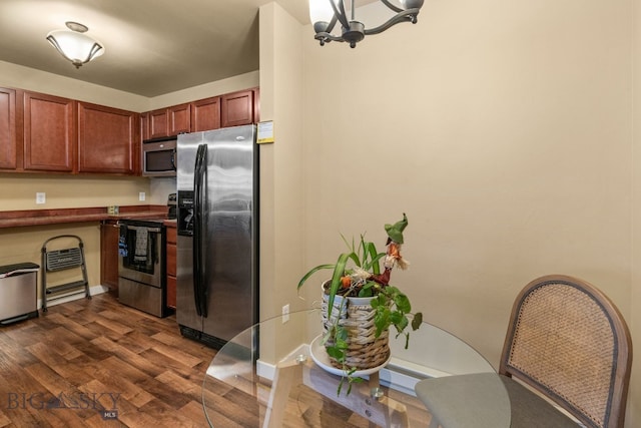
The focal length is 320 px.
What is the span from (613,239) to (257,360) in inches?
75.2

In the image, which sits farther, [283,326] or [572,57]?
[283,326]

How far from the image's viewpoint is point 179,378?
220 centimetres

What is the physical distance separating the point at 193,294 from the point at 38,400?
3.59 ft

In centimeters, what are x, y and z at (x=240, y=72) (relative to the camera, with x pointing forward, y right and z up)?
(342, -85, 150)

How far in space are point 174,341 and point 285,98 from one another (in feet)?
7.20

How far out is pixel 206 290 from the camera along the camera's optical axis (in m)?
2.65

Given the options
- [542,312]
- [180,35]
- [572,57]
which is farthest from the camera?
[180,35]

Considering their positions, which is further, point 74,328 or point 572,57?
point 74,328

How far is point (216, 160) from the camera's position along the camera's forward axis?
2527mm

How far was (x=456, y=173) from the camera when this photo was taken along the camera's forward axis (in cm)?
193

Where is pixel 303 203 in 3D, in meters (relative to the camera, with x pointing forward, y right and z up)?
(2.49, -0.13, 0.08)

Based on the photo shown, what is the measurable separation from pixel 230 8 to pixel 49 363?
9.31ft

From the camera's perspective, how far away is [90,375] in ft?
7.22

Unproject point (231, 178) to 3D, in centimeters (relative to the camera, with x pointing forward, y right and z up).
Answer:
(243, -67, 26)

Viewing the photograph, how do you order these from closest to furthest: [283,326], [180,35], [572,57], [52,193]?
[572,57] < [283,326] < [180,35] < [52,193]

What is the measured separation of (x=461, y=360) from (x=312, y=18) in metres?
1.62

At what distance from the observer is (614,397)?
993mm

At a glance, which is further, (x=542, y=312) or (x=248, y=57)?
(x=248, y=57)

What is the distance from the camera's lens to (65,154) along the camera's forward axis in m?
3.31

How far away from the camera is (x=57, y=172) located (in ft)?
10.8

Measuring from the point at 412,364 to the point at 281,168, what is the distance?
148 centimetres

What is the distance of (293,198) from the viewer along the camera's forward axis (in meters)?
2.40
